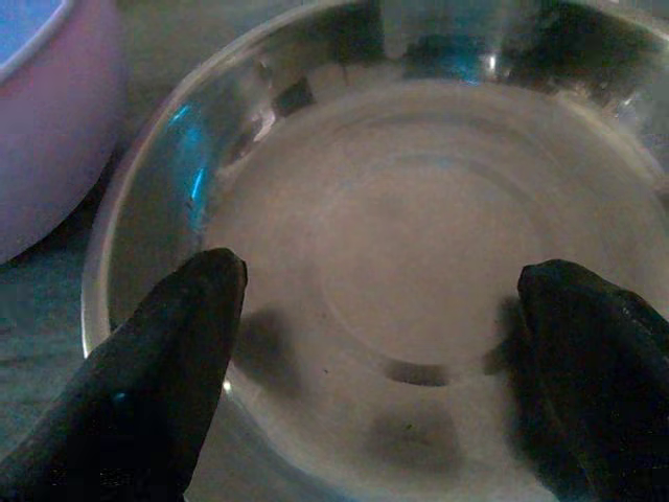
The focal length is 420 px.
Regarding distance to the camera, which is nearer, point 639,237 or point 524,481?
point 524,481

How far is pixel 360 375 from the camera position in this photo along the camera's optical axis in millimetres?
106

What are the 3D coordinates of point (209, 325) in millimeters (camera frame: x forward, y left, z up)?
(77, 23, -15)

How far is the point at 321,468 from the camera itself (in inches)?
3.78

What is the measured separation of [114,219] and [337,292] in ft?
0.20

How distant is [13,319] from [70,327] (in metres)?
0.02

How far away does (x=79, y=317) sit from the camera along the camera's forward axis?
0.11 meters

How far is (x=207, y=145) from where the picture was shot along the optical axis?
0.13 m

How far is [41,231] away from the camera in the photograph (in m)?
0.12

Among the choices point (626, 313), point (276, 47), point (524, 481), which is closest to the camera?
point (626, 313)

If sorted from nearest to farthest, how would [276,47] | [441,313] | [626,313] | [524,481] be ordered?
1. [626,313]
2. [524,481]
3. [441,313]
4. [276,47]

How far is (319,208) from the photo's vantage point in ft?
0.43

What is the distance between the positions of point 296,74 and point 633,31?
0.10 metres

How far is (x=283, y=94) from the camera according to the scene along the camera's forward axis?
14.4cm

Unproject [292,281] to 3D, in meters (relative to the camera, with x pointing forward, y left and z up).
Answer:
(0.119, 0.012, -0.011)

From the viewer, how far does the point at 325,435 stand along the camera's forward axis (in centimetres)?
9.9

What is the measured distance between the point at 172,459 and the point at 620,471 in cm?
6.8

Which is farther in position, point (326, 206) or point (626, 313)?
point (326, 206)

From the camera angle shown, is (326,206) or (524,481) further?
(326,206)

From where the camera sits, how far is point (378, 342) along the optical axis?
0.361 ft

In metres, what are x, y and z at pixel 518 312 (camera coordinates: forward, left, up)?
(0.109, -0.048, -0.018)

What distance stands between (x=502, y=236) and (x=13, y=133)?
0.12m

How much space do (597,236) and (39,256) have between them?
16.2 cm
